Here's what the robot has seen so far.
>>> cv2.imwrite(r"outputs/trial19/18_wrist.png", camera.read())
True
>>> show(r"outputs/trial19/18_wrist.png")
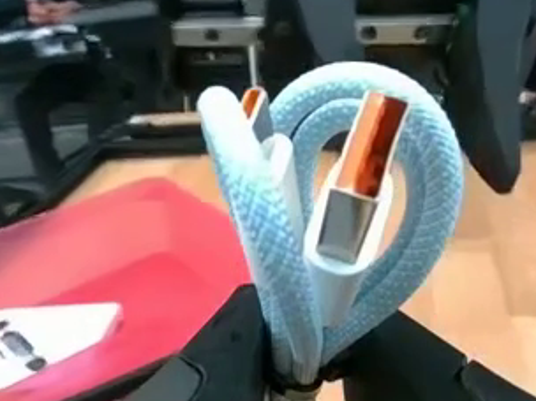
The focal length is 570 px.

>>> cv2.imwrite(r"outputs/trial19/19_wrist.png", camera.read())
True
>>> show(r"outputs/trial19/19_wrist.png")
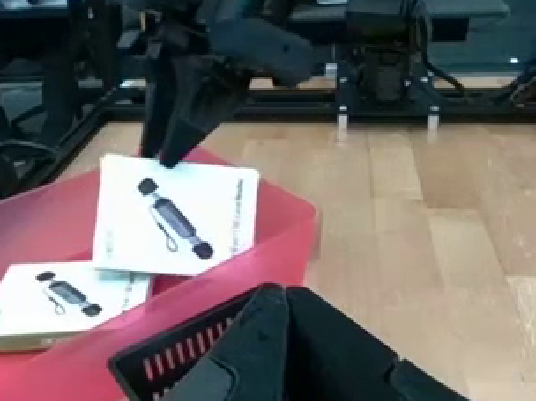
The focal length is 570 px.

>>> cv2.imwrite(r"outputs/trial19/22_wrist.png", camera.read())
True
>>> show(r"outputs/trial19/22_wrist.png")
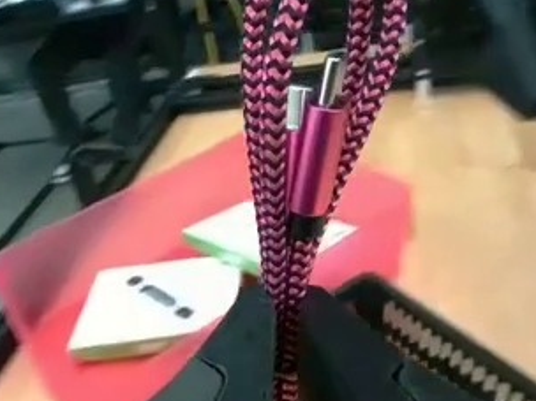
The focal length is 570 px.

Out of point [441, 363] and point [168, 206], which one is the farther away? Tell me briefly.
That would be point [168, 206].

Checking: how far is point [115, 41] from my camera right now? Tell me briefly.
237.3 cm, roughly.

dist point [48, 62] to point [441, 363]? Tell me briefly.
approx 250.0 cm

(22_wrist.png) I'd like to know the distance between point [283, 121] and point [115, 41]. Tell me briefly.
The distance is about 246.3 cm.

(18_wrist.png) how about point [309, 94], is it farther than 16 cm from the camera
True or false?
false

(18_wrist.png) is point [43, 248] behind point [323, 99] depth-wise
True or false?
true

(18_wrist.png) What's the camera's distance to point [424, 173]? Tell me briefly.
Looks like 8.2 cm.

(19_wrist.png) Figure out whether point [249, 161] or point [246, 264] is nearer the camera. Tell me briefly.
Point [246, 264], it seems.

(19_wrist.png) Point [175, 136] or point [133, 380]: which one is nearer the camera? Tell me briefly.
Point [133, 380].

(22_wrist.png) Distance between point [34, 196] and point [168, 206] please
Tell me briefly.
About 235.1 cm.

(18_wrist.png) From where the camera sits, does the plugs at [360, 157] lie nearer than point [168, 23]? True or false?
true

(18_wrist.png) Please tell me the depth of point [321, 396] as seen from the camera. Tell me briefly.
That's 33.0 cm.

